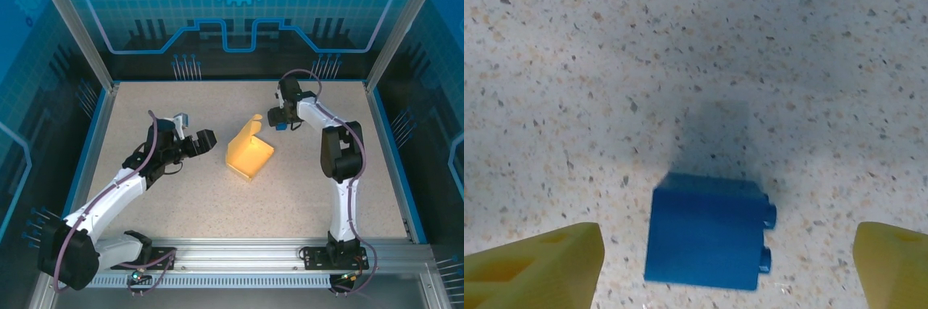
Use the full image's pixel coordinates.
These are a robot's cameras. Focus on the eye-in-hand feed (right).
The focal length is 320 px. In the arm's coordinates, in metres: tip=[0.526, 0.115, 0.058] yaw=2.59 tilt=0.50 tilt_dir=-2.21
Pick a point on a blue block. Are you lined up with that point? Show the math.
Blue block: at (705, 233)
Going straight down, the gripper lands at: (725, 226)
Offset right in the picture: about -0.007 m
Offset up in the picture: about -0.002 m
Picture right, in the arm's axes = (cos(yaw), sin(yaw)) = (cos(2.59), sin(2.59)) = (-0.852, 0.524)
Picture up, in the arm's axes = (-sin(yaw), cos(yaw)) = (-0.524, -0.852)
Move = offset right * picture right + offset up * picture up = -0.007 * (-0.852, 0.524) + (-0.002) * (-0.524, -0.852) = (0.007, -0.002) m
New position = tip + move = (0.526, 0.115) + (0.007, -0.002) = (0.533, 0.113) m
Distance to move = sqrt(0.007^2 + (-0.002)^2) = 0.007 m
Lined up (within 0.02 m)? 0.007 < 0.02, so yes
